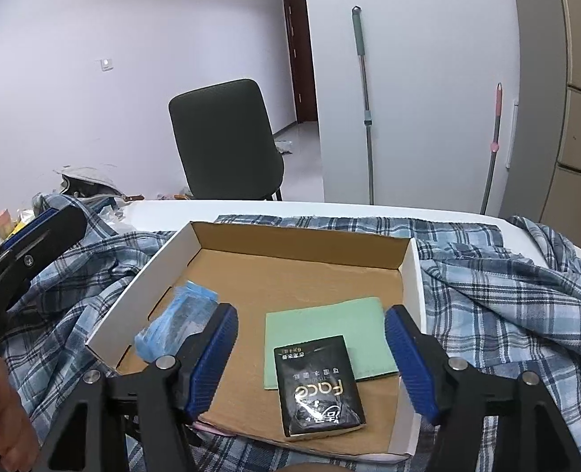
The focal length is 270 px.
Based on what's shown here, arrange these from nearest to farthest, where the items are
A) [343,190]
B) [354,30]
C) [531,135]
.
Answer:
[531,135] < [354,30] < [343,190]

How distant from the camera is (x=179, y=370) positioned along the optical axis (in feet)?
0.226

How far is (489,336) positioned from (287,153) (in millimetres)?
3078

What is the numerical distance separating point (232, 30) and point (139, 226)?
2847 millimetres

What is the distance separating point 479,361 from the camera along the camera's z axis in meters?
0.158

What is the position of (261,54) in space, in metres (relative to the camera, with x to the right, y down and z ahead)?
(-0.393, -2.234, 2.832)

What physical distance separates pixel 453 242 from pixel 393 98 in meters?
1.028

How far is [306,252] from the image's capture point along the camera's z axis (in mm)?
272

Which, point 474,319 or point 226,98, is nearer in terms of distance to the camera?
point 474,319

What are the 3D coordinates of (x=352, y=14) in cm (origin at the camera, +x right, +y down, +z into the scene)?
(25.0, -96.3, 87.5)

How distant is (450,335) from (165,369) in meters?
0.208

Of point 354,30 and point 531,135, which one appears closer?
point 531,135

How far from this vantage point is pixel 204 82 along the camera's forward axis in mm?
2124

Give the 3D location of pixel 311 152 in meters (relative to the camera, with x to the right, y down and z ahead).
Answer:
(0.229, -0.942, 2.985)

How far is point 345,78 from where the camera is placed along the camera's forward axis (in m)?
1.076

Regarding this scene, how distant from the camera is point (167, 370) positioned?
0.219 ft

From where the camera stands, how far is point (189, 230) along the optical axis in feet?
0.974

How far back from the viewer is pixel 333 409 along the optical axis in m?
0.135

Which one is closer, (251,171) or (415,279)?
(415,279)

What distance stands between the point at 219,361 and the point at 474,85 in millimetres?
1305

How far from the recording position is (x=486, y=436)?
10.9cm

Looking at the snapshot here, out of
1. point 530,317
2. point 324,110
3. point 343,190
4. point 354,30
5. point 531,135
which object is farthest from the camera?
point 343,190

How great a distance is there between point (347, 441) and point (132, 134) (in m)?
2.032
